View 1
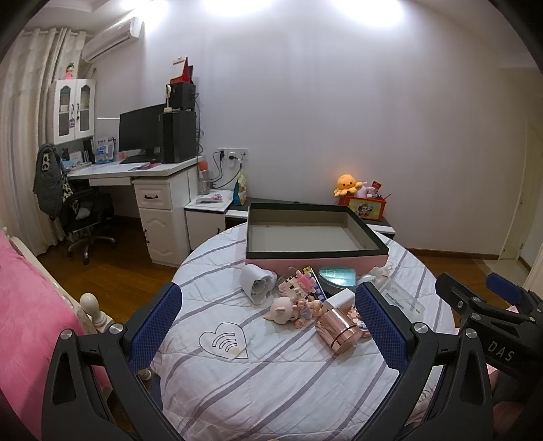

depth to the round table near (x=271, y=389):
18.3 cm
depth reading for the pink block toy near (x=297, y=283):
30.5 cm
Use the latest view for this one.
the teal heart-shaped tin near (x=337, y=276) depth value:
33.5 cm
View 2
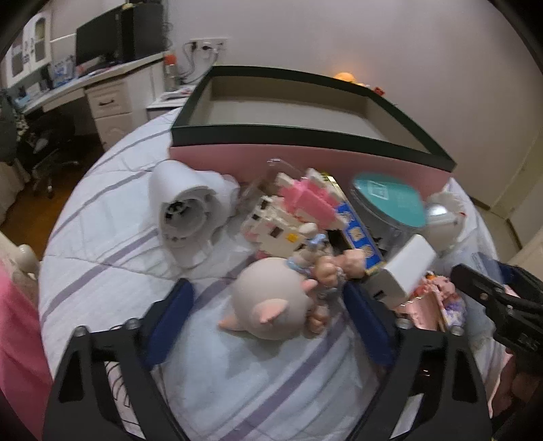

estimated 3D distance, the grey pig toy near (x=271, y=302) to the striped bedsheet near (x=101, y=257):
12.0 cm
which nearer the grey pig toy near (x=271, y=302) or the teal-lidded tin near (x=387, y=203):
the grey pig toy
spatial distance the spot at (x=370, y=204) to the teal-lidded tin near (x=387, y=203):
1.6 cm
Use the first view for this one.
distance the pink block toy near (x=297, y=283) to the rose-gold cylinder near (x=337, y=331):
9.9 cm
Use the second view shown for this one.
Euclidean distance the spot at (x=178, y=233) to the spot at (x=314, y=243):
7.9 cm
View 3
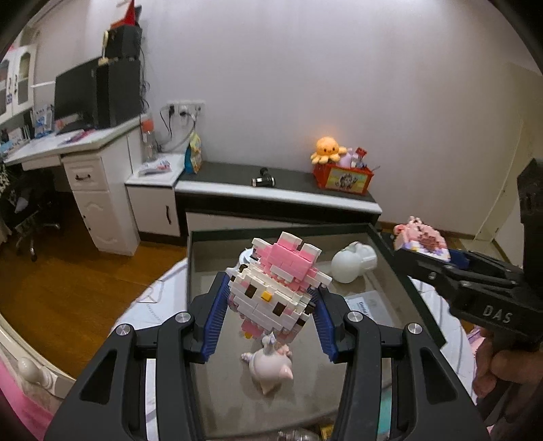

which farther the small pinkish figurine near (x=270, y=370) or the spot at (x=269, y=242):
the spot at (x=269, y=242)
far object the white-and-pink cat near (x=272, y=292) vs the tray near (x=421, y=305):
the tray
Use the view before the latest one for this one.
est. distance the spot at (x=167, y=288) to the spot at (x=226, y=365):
5.5 cm
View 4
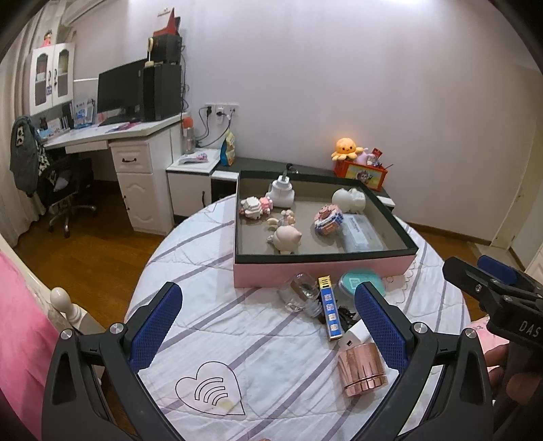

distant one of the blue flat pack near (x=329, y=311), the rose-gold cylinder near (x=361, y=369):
the blue flat pack
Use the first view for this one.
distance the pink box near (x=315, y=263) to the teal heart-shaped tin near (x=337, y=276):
4.7 cm
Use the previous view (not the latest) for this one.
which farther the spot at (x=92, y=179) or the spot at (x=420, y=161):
the spot at (x=420, y=161)
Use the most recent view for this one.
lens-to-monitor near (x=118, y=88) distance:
101.0 cm
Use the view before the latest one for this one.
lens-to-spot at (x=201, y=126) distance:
114.3 cm
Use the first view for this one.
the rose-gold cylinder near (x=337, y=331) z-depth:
23.0 cm
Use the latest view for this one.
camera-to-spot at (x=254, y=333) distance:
21.0 cm
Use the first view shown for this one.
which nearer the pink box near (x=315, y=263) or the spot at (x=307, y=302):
the spot at (x=307, y=302)
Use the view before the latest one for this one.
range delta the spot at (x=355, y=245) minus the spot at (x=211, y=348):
21.9 cm
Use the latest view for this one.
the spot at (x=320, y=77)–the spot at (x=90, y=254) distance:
196.4 cm
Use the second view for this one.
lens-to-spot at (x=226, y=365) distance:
8.7 cm
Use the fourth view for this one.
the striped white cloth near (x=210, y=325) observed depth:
21.0 cm
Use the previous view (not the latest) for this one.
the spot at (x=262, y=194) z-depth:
104.4 cm
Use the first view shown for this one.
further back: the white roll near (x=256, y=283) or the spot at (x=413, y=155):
the spot at (x=413, y=155)
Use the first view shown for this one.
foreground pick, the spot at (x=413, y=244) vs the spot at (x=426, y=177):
the spot at (x=426, y=177)
